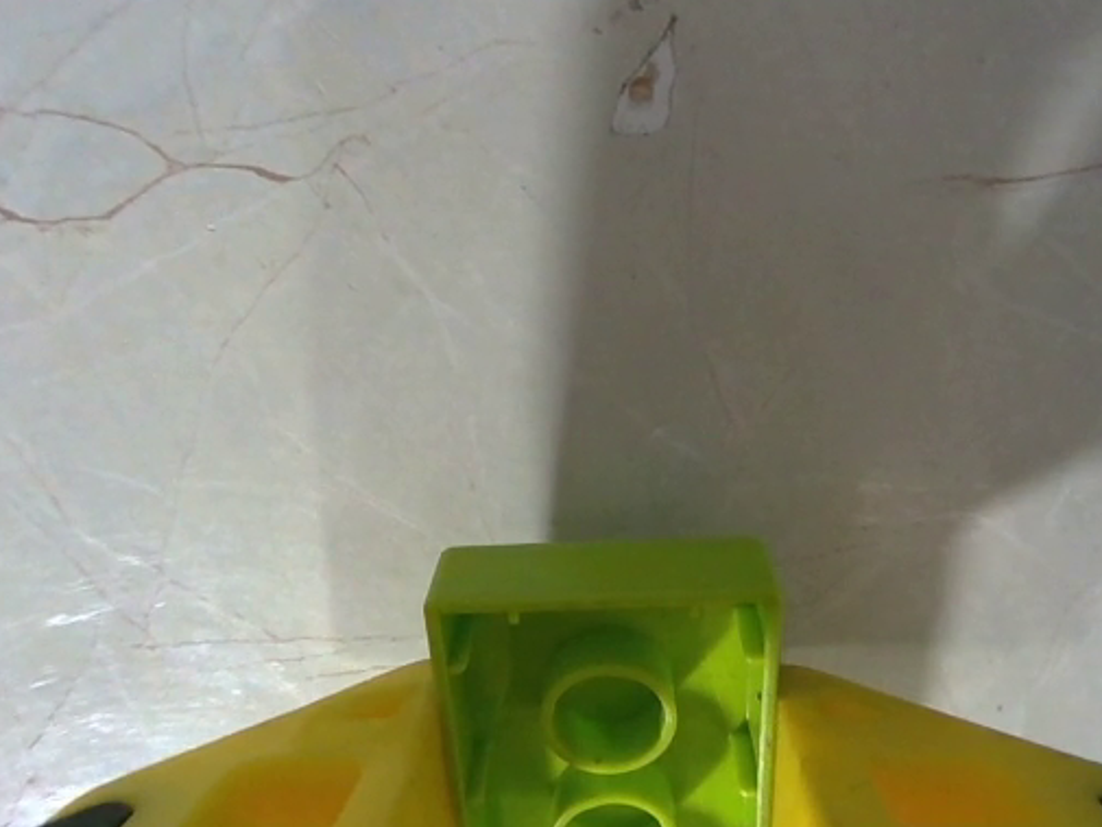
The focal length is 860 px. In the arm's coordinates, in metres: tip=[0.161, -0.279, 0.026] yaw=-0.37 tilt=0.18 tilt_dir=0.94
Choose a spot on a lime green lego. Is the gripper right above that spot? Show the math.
Lime green lego: at (605, 725)
Where the gripper would land: (610, 713)
Offset right in the image ~ -0.001 m
Offset up in the image ~ 0.003 m
Image right, in the arm's axes = (cos(yaw), sin(yaw)) = (cos(-0.37), sin(-0.37)) = (0.932, -0.362)
Image up, in the arm's axes = (-sin(yaw), cos(yaw)) = (0.362, 0.932)
Move = offset right * image right + offset up * image up = -0.001 * (0.932, -0.362) + 0.003 * (0.362, 0.932) = (0.000, 0.003) m
Goal = tip + move = (0.161, -0.279) + (0.000, 0.003) = (0.161, -0.276) m
Distance to move = sqrt(0.000**2 + 0.003**2) = 0.003 m
Lined up (within 0.02 m)? 0.003 < 0.02, so yes
